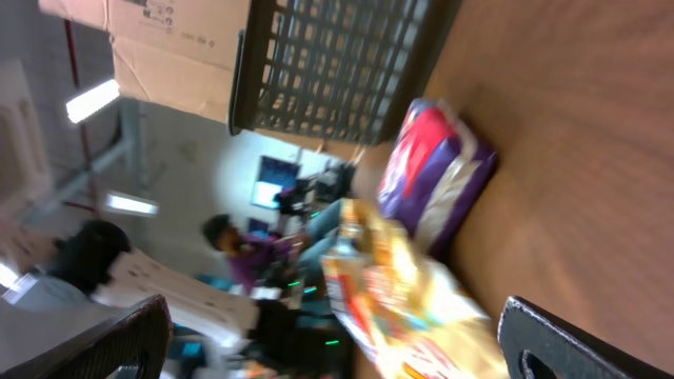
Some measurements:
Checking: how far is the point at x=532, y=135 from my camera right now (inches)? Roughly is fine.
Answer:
9 in
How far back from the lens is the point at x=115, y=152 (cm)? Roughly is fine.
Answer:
357 cm
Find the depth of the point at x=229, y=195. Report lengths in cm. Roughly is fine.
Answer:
417 cm
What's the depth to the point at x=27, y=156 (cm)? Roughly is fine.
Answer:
247 cm
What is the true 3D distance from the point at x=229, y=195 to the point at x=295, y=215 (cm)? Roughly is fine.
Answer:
128 cm
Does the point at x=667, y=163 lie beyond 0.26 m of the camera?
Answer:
No
